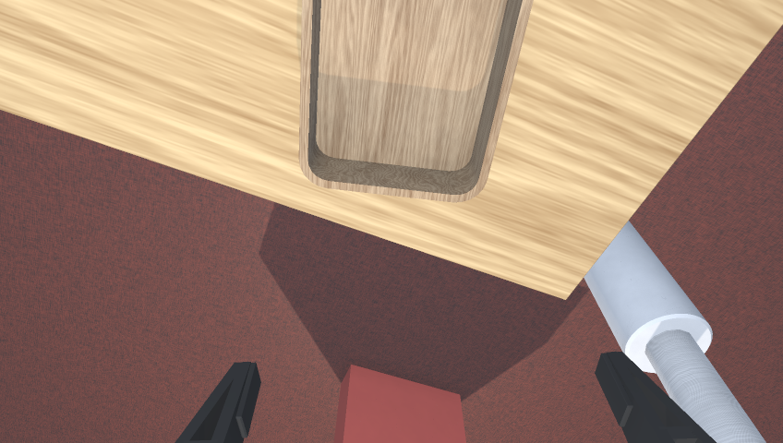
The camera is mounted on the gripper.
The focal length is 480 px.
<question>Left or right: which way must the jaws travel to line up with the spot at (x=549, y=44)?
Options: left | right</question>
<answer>right</answer>
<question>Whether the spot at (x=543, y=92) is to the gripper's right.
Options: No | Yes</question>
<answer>Yes</answer>
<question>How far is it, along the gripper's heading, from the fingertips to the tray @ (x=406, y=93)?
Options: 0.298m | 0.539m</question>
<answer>0.298m</answer>
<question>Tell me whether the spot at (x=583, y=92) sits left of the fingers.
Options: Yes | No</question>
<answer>No</answer>
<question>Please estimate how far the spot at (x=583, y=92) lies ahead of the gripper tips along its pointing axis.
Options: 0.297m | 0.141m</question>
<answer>0.297m</answer>
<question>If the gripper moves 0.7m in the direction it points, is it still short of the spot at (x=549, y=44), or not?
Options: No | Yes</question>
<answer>No</answer>
